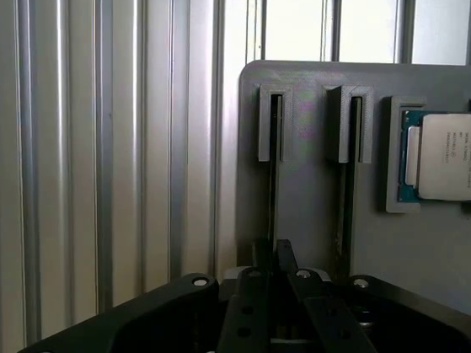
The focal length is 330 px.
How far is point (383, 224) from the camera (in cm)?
17.5
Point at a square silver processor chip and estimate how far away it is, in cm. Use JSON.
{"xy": [457, 150], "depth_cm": 15.9}
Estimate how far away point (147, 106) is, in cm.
17.7
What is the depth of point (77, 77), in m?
0.175
